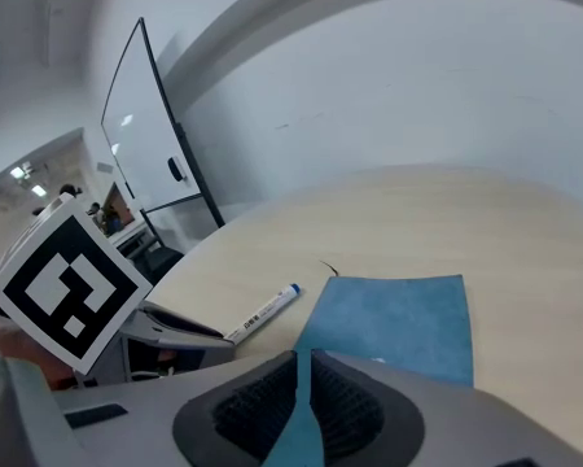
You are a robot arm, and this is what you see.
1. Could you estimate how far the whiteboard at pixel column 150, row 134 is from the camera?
33.4 inches
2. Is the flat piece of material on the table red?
No, it is blue.
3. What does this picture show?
It shows a gripper at the edge of a light wooden table with a blue sheet of material and a marker pen on it, and a whiteboard standing in the background.
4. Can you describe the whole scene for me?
A gripper with dark, textured fingertips reaches over a pale wooden tabletop, where a flat blue piece of material lies beside a white marker with a blue end. A black-and-white square marker pattern is mounted on the left side of the device. Behind the table are a plain white wall and a whiteboard on a stand, with part of another area of the room visible at the far left.
